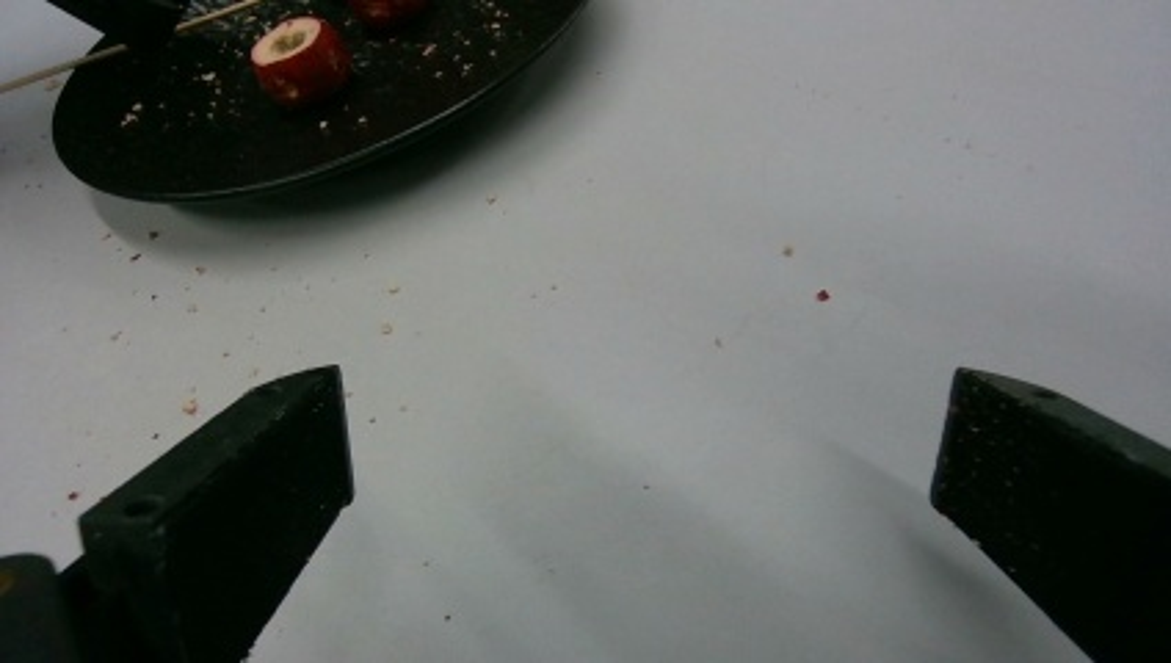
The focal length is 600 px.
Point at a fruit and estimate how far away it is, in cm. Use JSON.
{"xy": [296, 56], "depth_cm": 19.5}
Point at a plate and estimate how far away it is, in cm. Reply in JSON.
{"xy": [277, 136], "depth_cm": 19.7}
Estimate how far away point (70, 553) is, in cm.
12.2
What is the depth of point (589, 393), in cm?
13.4
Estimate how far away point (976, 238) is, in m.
0.14
